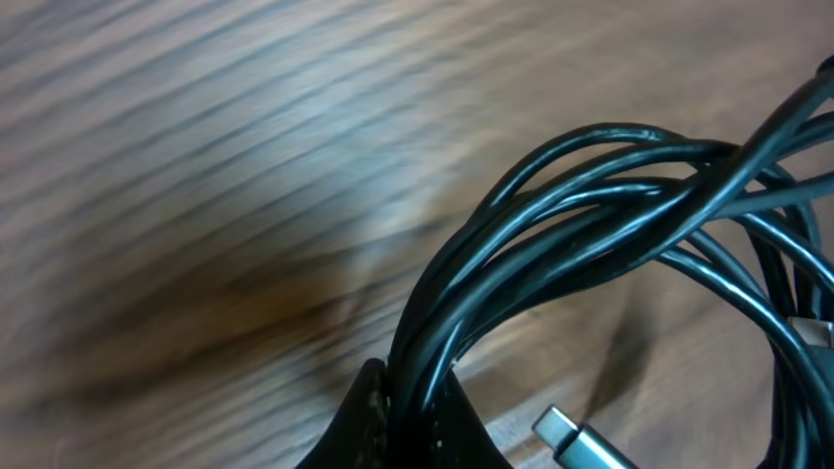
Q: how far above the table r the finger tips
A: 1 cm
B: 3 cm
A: B
